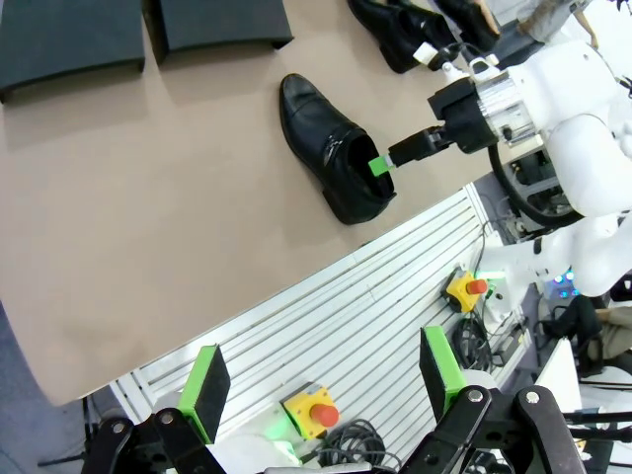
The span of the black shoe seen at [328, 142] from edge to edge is 0.10 m.
